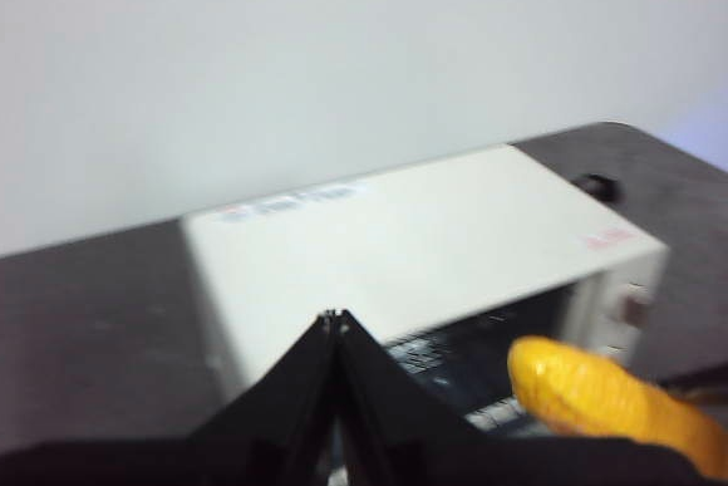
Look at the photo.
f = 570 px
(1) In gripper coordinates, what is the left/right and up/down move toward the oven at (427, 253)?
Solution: 7.3cm right; 11.9cm down.
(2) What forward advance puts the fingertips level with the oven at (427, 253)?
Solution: 31.4cm.
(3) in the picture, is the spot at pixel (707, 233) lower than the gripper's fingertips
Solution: No.
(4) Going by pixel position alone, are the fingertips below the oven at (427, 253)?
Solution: Yes.
